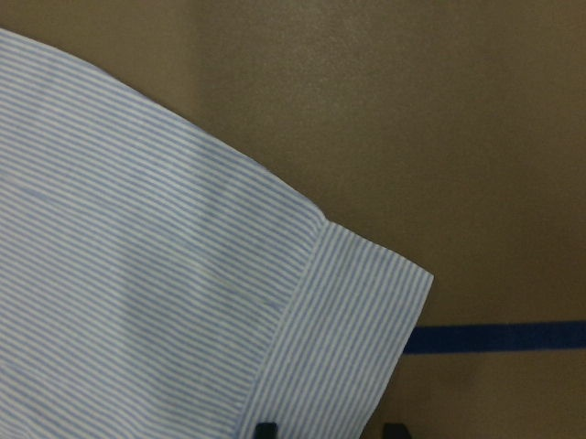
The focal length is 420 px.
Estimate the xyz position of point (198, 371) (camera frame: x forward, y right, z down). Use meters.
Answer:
(0.150, -0.034, 0.055)

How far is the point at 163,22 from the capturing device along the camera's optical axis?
0.162 meters

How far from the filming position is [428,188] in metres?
0.155

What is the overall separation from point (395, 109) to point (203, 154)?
7.3 centimetres

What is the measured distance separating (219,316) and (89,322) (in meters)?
0.049

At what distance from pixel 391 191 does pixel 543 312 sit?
6.9cm

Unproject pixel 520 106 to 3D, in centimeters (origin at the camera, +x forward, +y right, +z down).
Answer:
(15.4, 8.2, -4.1)

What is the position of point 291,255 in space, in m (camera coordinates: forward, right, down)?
(0.153, -0.001, 0.014)

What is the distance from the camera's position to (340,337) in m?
0.149

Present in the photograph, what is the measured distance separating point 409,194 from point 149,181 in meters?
0.097

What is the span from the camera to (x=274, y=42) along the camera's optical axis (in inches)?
6.26

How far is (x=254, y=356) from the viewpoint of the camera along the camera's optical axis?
0.151m

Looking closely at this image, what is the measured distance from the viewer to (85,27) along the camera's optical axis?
6.43 inches

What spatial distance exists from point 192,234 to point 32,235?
0.062 metres

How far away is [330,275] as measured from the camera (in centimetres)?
15.0

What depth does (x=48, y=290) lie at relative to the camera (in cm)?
15.8

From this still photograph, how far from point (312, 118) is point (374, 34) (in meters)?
0.039

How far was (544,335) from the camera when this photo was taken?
0.151m
